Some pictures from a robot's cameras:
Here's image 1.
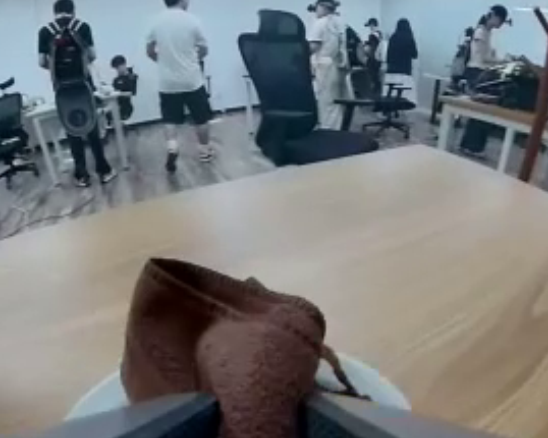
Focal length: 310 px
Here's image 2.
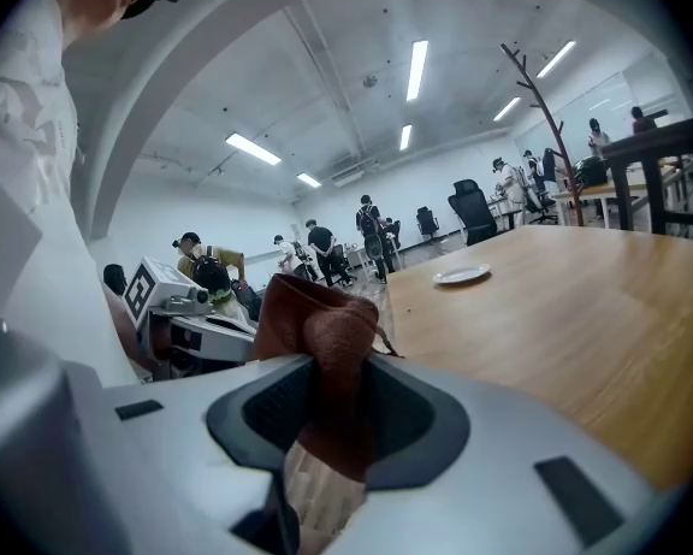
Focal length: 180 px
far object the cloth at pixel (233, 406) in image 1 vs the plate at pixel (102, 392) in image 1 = The plate.
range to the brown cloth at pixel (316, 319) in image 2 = 0.108 metres.
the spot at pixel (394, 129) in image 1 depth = 4.220 metres.
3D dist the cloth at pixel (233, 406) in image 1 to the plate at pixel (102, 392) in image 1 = 0.107 metres.
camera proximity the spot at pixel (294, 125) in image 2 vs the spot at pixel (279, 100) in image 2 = The spot at pixel (279, 100) in image 2.
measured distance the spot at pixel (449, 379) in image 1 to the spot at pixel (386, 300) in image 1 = 0.077 metres.
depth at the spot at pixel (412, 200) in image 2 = 5.059 metres.
